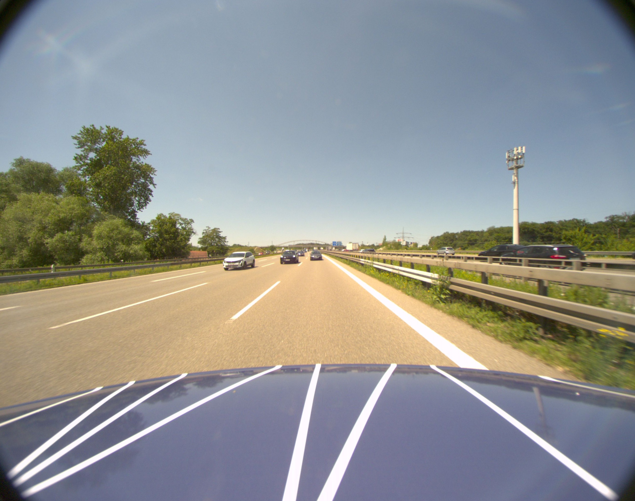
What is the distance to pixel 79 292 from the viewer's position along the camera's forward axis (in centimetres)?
1053

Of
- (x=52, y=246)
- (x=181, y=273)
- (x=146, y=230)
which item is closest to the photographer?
(x=181, y=273)

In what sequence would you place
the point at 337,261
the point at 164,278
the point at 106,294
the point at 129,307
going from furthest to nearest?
1. the point at 337,261
2. the point at 164,278
3. the point at 106,294
4. the point at 129,307

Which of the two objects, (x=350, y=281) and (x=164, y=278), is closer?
(x=350, y=281)

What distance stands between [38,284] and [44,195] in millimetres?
41314

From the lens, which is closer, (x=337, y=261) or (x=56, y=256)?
(x=337, y=261)

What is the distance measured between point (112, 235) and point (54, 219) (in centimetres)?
698

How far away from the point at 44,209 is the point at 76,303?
42460 millimetres

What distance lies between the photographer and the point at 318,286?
406 inches

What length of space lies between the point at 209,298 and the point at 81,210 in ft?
150

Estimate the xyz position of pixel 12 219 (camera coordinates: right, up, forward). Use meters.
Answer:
(-45.87, 5.08, 33.41)

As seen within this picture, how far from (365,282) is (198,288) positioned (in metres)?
8.10

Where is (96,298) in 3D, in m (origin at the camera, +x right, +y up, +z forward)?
(-8.85, -1.82, 8.90)

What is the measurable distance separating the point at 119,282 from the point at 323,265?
15.3 metres

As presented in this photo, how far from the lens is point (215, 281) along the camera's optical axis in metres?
12.8

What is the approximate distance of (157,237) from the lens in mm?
55793

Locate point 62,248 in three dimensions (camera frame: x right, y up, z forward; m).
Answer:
(-39.27, 0.65, 34.18)

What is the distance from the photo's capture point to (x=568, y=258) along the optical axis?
430 inches

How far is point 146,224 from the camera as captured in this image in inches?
1985

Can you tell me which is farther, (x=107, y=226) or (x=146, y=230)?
(x=146, y=230)

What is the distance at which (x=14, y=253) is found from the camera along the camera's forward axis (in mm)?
33727

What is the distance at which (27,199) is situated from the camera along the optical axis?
35534 millimetres

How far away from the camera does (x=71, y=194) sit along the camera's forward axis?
4606 centimetres
